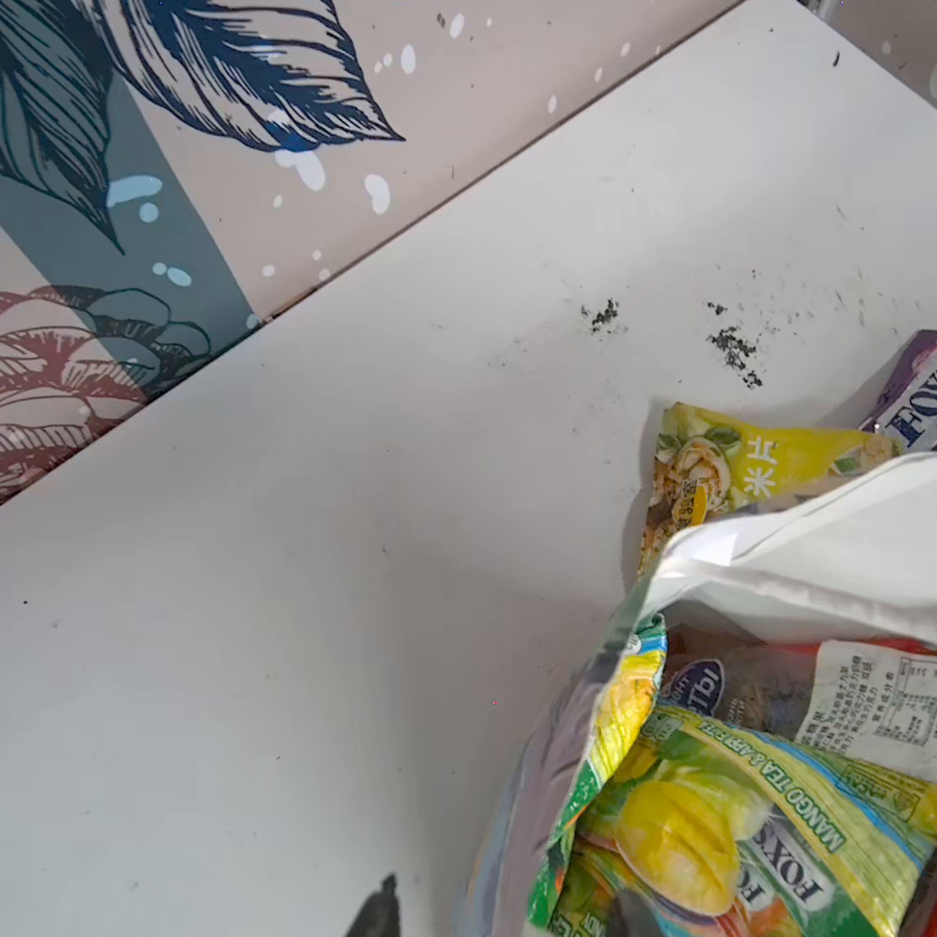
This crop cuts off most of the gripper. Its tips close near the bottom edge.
the yellow packet @ (726, 465) forward distance from tips along the gripper's axis - 29.1 centimeters
the yellow packet @ (726, 465) left-right offset from the fingertips - 13.4 centimeters right
